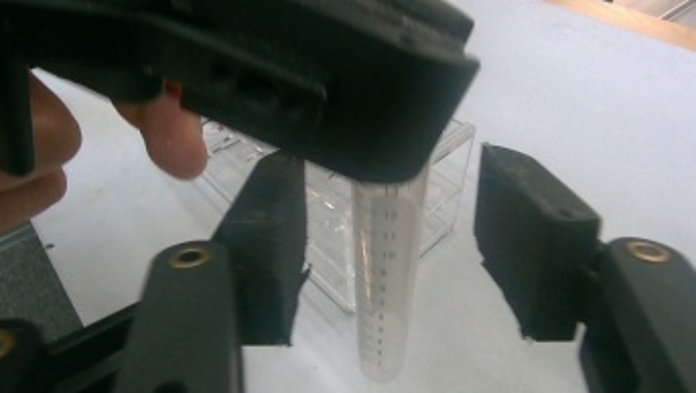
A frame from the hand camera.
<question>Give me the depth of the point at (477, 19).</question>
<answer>It's roughly 43 centimeters from the lens.</answer>
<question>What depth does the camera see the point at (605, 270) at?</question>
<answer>Approximately 8 centimeters.</answer>
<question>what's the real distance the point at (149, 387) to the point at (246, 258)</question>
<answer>Roughly 3 centimeters in a straight line.</answer>
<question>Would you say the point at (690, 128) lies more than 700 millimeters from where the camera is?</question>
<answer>no</answer>
